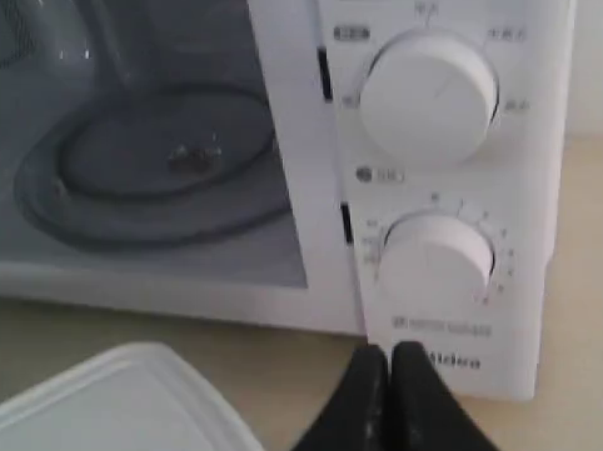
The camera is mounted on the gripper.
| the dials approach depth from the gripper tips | 9.9 centimetres |
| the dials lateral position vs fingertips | 1.5 centimetres to the right |
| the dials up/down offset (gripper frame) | 4.0 centimetres up |
